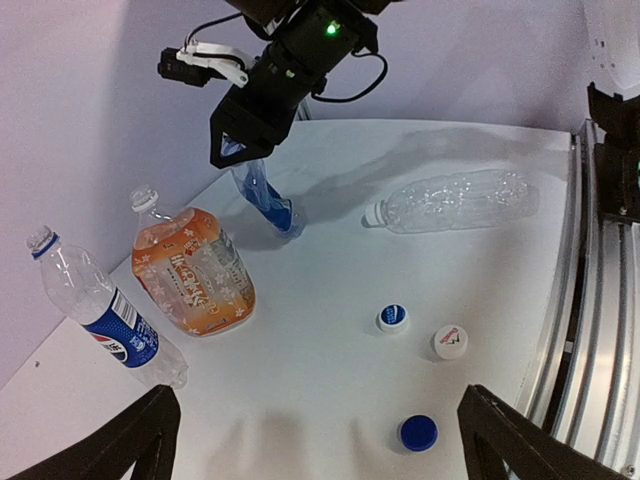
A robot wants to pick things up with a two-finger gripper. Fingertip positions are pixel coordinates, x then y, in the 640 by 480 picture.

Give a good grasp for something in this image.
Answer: [[369, 328], [418, 315]]

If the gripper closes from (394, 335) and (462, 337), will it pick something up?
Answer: No

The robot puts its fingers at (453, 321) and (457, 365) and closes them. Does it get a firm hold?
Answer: Yes

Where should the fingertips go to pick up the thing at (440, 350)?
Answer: [[424, 344], [477, 342]]

